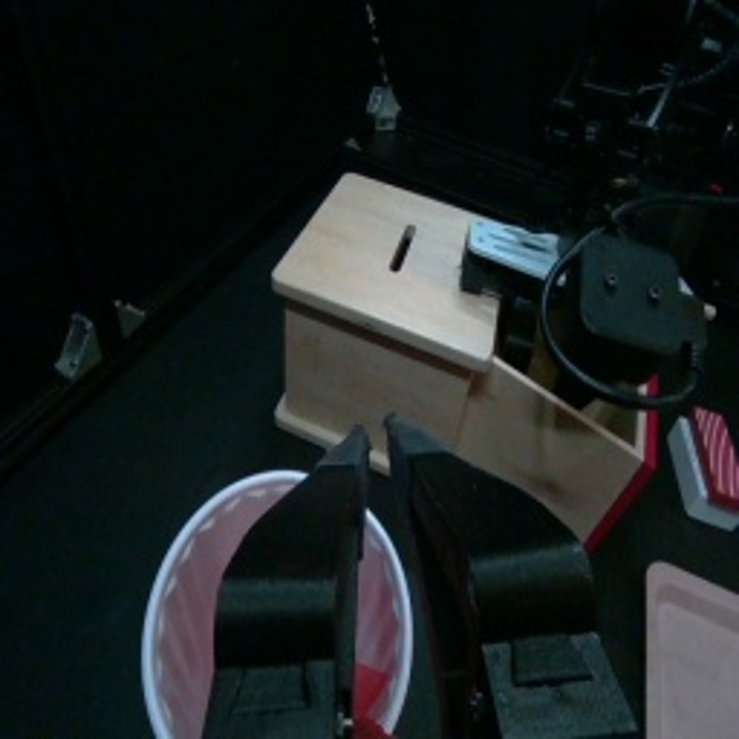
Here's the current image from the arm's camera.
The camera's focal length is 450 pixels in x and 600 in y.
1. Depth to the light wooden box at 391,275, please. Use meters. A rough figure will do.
Somewhere near 0.33 meters.
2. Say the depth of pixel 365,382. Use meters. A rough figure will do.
About 0.34 meters.
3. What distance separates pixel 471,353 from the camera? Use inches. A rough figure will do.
About 12 inches from the camera.
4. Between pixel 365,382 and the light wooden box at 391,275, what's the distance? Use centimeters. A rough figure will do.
It comes to 6 centimeters.
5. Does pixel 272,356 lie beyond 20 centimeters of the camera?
yes
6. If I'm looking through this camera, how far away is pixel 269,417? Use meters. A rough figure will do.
Roughly 0.39 meters.
